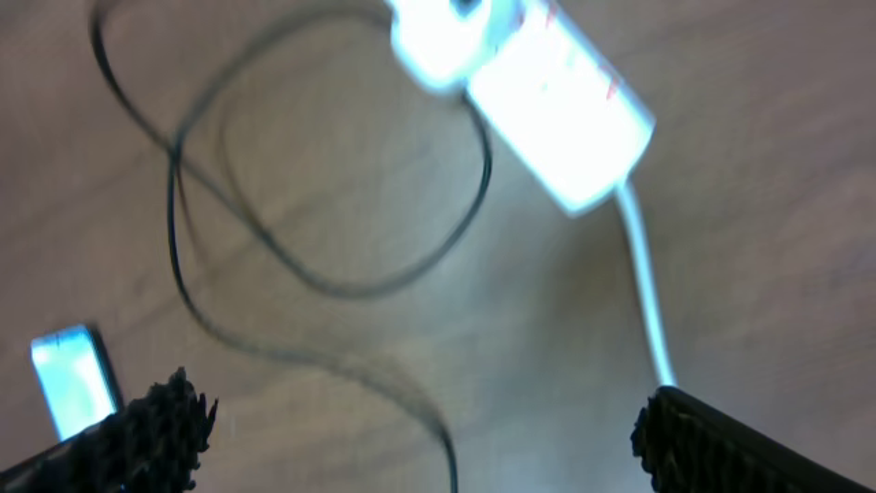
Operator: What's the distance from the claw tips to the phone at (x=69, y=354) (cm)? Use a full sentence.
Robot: The straight-line distance between the gripper tips and the phone at (x=69, y=354) is 43.2 centimetres.
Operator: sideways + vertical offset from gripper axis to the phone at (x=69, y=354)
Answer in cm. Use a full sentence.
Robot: The in-plane displacement from the gripper axis to the phone at (x=69, y=354) amounts to 31.8 centimetres left and 17.4 centimetres down.
